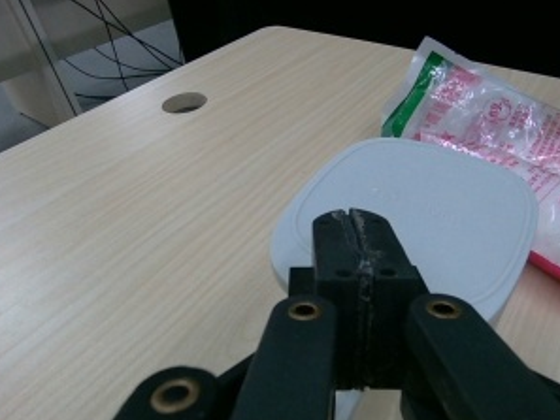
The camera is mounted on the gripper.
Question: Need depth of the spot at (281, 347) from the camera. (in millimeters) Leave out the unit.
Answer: 63

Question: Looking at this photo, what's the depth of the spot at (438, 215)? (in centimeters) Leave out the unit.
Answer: 13.5

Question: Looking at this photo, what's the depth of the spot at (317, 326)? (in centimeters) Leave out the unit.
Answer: 6.8

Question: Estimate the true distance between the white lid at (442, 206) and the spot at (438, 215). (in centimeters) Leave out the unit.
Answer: 0.6

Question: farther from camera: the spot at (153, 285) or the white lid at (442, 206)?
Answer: spot at (153, 285)

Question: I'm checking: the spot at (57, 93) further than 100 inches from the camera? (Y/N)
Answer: N

